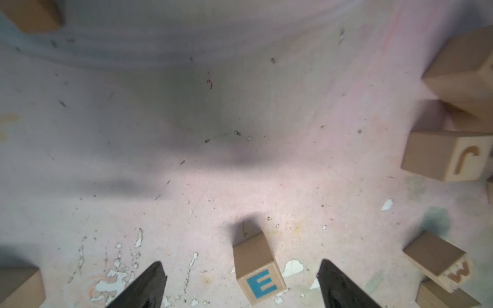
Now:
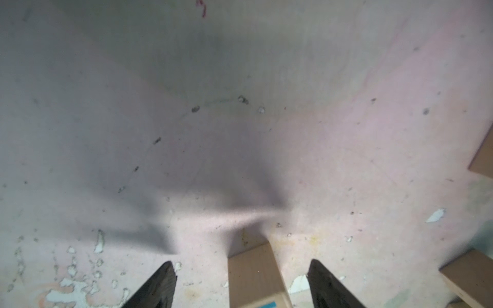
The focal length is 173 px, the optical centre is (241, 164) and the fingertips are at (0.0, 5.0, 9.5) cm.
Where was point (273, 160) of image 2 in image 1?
[260, 171]
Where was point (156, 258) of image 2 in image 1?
[179, 250]
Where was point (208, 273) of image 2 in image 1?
[218, 261]
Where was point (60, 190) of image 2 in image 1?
[116, 200]
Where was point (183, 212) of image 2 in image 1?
[199, 212]
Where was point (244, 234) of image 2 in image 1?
[244, 227]
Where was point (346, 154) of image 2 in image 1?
[310, 163]
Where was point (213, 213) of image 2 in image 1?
[221, 211]
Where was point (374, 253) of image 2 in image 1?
[346, 238]
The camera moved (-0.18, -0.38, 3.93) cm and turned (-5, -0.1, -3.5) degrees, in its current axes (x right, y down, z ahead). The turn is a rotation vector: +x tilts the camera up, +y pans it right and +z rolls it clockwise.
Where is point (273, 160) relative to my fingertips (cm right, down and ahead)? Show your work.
Same point in image 1: (260, 171)
Lens distortion: small
Without the rotation = (260, 171) rotated by (5, 0.1, 3.5) degrees = (260, 157)
Disparity in x = 260 - 273 = -13 px
Pixels from centre = 260 - 241 = 19 px
Depth = (focal length * move right - pixels from centre * move ahead) / disparity = (173 * (-0.18) - 19 * 3.93) / (-13) = (-31.14 - 74.67) / (-13) = -105.81 / (-13) = 8.1 cm
Right of the camera = (x - centre x) * depth / focal length = (273 - 241) * 8.1 / 173 = 1.5 cm
Down from the camera = (y - centre y) * depth / focal length = (160 - 164) * 8.1 / 173 = -0.2 cm
Offset = (right, down, depth) - fingertips = (1.5, -0.2, 8.1) - (0.0, 5.0, 9.5) = (1.5, -5.2, -1.4) cm
Would closing now pinch that exact spot? no
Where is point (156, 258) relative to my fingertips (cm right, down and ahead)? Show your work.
Same point in image 1: (179, 250)
Lens distortion: small
Without the rotation = (179, 250) rotated by (5, 0.1, 3.5) degrees = (177, 228)
Disparity in y = 228 - 258 = -30 px
Pixels from centre = 228 - 164 = 64 px
Depth = (focal length * move down - pixels from centre * move ahead) / disparity = (173 * (-0.38) - 64 * 3.93) / (-30) = (-65.74 - 251.52) / (-30) = -317.26 / (-30) = 10.6 cm
Right of the camera ≈ -5.2 cm
Down from the camera ≈ 5.4 cm
Offset = (right, down, depth) - fingertips = (-5.2, 5.4, 10.6) - (0.0, 5.0, 9.5) = (-5.2, 0.4, 1.1) cm
Would closing now pinch that exact spot? no
